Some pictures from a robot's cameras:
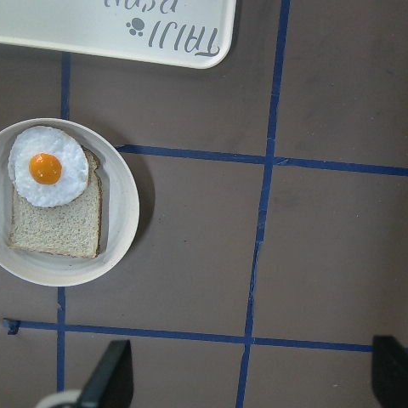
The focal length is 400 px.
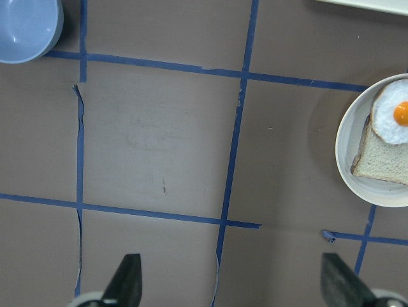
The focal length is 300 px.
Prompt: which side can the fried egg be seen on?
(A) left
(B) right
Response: (B) right

